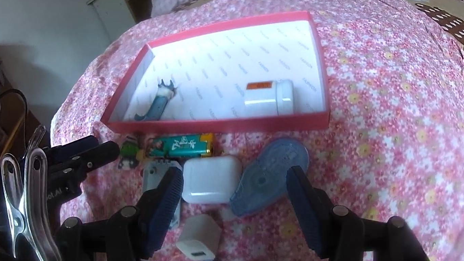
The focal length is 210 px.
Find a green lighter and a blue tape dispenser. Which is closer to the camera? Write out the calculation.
Green lighter: pixel (181, 144), depth ~ 19.9 cm
Blue tape dispenser: pixel (270, 177), depth ~ 15.7 cm
Comparison: 15.7 < 19.9
Closer: blue tape dispenser
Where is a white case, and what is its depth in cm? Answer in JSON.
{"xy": [210, 178], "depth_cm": 17.3}
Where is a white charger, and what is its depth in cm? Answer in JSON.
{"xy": [200, 238], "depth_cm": 13.0}
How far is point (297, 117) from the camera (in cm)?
17.1
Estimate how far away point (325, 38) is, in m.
0.263
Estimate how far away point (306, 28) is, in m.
0.272
